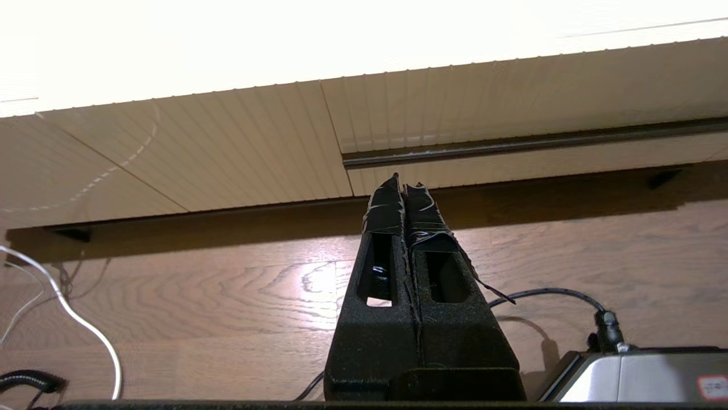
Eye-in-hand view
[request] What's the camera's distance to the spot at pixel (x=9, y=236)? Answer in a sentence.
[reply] That's 844 mm.
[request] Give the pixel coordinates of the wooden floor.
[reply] (x=228, y=295)
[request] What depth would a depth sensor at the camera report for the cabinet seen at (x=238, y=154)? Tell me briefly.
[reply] Depth: 514 mm.
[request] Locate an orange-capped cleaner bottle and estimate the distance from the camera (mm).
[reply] I don't see an orange-capped cleaner bottle.
